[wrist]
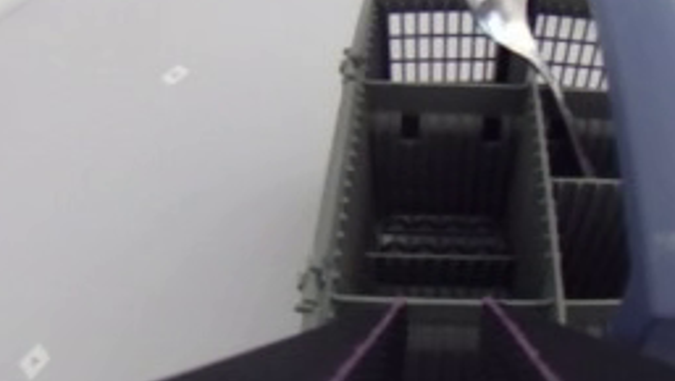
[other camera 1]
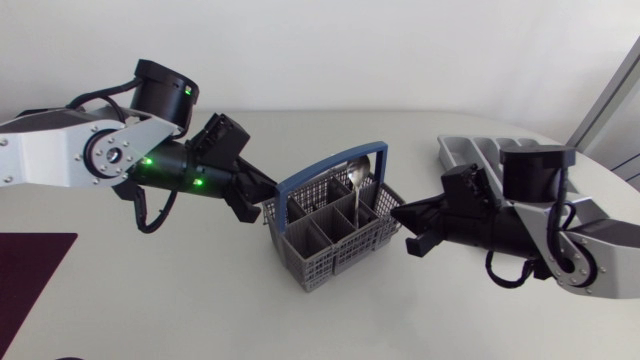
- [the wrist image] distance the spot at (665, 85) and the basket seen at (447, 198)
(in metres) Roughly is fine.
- 0.21m
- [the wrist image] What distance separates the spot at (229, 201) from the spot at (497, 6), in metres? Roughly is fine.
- 0.21m
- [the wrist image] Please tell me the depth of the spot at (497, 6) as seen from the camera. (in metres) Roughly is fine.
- 0.21m
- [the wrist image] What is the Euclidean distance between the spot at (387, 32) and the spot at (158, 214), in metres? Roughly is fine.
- 0.18m
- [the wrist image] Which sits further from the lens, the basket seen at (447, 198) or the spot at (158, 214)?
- the spot at (158, 214)
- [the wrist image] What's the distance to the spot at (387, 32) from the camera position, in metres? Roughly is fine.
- 0.29m
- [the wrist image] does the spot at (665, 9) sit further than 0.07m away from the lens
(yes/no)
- yes
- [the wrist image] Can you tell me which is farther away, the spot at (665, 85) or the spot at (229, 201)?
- the spot at (229, 201)
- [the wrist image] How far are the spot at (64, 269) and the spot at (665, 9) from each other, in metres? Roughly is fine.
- 0.35m
